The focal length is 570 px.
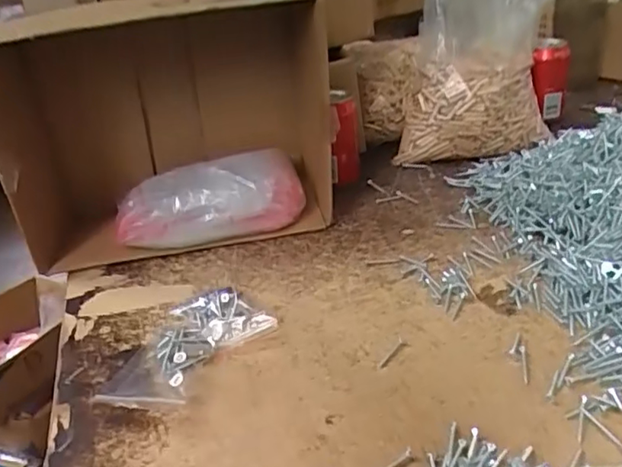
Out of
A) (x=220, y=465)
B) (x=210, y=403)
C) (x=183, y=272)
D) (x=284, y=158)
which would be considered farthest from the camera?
(x=284, y=158)

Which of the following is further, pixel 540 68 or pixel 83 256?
pixel 540 68

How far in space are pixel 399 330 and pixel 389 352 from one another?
2.9 cm

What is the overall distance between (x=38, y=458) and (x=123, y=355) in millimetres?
962

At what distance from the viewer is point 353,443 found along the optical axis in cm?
37.3

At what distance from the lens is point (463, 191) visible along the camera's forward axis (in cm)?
69.3

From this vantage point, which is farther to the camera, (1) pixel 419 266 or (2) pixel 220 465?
(1) pixel 419 266

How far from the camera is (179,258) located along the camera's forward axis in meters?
0.611

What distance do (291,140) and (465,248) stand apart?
0.897 feet

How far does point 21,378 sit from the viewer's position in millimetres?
1147

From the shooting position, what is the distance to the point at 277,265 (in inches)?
22.94

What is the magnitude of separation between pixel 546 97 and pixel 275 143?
0.420 metres

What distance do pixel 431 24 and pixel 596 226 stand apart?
1.372 ft

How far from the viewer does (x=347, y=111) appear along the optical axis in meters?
0.690

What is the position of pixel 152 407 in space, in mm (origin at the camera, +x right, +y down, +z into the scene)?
(-113, 124, 403)

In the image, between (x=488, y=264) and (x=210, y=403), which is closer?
(x=210, y=403)

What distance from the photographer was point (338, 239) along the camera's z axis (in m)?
0.616

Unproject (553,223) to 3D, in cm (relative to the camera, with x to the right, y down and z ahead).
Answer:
(24.2, -1.0, 56.5)

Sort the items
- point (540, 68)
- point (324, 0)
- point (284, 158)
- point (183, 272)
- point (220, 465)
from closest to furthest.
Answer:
1. point (220, 465)
2. point (324, 0)
3. point (183, 272)
4. point (284, 158)
5. point (540, 68)

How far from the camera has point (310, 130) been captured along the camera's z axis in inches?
27.89

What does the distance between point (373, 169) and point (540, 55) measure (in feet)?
1.028

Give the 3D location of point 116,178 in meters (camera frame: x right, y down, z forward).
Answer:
(-0.255, -0.071, 0.739)

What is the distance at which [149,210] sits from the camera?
581mm
